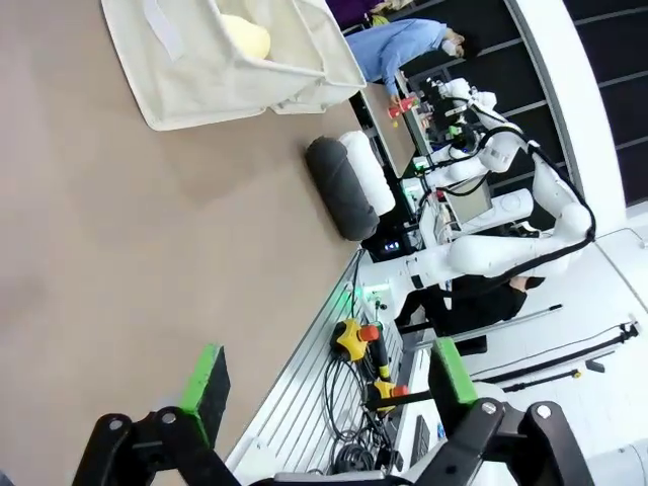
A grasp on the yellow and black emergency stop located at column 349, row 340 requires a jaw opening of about nine centimetres.
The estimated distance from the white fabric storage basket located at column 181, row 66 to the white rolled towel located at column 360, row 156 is fifty-five centimetres.
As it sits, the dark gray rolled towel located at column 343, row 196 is seven centimetres tall.
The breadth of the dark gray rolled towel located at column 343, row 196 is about seven centimetres.
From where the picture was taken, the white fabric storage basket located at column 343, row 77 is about eighty-one centimetres away.
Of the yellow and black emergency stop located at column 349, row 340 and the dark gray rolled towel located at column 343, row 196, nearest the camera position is the dark gray rolled towel.
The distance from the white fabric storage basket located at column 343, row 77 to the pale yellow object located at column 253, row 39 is thirty-seven centimetres.
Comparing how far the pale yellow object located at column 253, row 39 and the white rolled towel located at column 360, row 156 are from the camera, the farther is the white rolled towel.
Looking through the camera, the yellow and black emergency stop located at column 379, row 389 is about ninety-four centimetres away.
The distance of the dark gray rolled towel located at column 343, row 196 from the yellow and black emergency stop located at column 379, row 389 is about fifty-five centimetres.
